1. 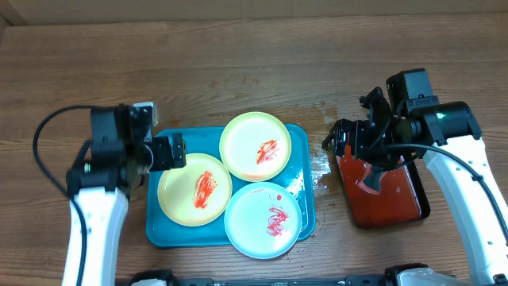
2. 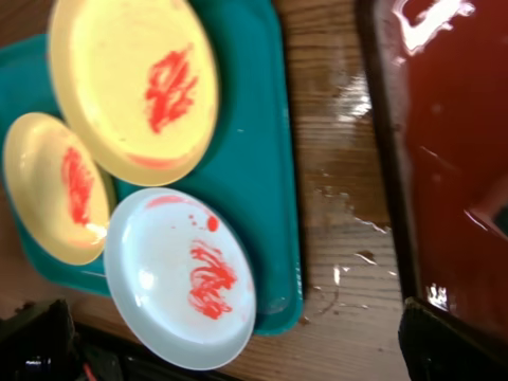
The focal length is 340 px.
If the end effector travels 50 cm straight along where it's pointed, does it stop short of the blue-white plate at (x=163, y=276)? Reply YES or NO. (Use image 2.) NO
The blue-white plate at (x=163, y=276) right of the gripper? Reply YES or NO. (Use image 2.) NO
